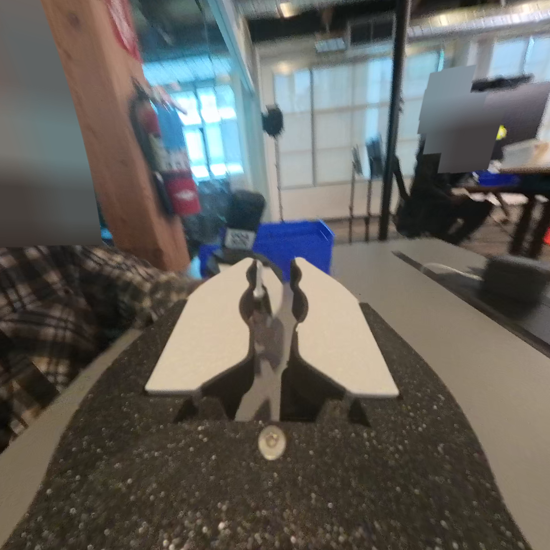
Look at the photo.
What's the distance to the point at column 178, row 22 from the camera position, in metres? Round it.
That's 3.11 m.

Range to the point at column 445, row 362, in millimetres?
It's 280 mm away.

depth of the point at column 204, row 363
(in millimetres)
Depth: 69 mm.

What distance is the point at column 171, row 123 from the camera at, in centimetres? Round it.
That's 69 cm.

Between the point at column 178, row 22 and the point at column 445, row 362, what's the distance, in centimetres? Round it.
Best guess: 462 cm.

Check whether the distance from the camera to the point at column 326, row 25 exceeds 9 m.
nope

